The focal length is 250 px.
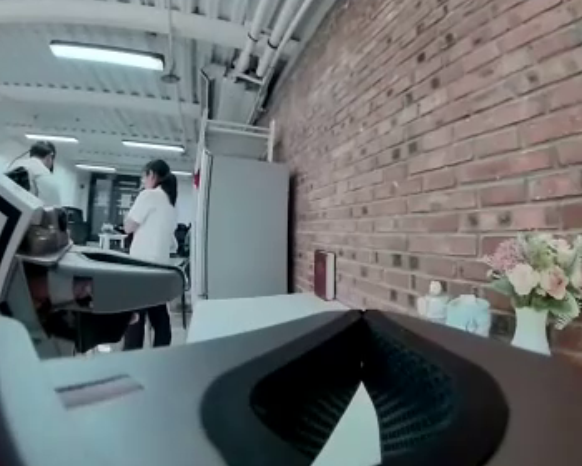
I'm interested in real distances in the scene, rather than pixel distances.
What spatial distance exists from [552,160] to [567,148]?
0.037 m

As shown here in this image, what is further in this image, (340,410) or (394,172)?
(394,172)

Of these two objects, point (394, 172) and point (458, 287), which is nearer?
point (458, 287)

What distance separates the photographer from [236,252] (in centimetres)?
157.3

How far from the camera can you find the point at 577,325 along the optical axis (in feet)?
0.850

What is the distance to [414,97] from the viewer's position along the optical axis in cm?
62.7

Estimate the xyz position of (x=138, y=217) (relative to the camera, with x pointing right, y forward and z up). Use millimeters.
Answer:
(-995, 1619, 72)

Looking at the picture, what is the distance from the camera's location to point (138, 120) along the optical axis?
149.27 inches

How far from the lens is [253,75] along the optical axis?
7.493 feet

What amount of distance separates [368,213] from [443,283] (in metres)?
0.402

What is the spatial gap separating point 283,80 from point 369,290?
2.237 m

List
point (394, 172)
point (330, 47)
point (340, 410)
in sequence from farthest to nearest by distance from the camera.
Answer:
1. point (330, 47)
2. point (394, 172)
3. point (340, 410)

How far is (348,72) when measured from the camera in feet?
3.362

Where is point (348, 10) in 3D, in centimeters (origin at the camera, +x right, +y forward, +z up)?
(24.4, 102.5, 120.9)

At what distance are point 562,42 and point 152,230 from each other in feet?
6.771

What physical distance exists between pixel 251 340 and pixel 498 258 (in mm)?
405

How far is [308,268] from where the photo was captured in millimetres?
1501

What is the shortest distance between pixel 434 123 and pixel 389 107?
0.238 metres

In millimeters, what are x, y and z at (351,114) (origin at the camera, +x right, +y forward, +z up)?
(252, 1004, 526)

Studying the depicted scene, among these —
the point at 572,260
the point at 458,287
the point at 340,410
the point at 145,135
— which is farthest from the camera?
the point at 145,135

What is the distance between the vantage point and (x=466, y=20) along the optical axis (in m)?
0.403

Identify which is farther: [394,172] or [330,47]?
[330,47]

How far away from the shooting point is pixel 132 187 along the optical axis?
13.413ft
